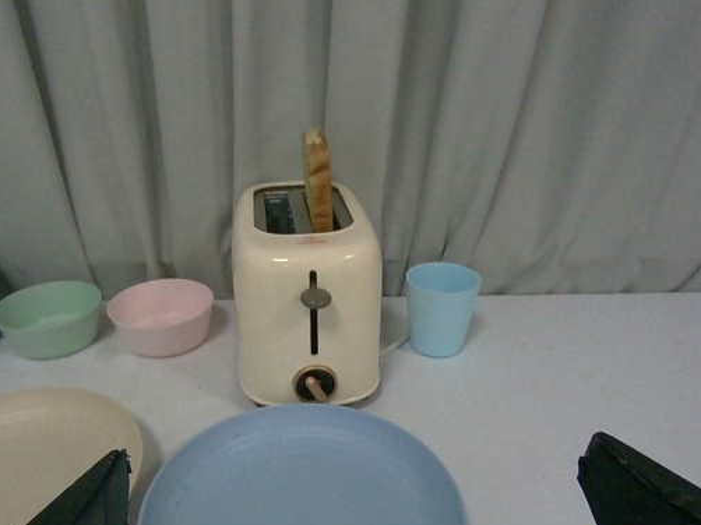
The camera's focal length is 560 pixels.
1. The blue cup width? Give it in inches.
2.6 inches
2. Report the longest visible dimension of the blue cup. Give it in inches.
4.1 inches
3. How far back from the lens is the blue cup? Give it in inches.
24.2 inches
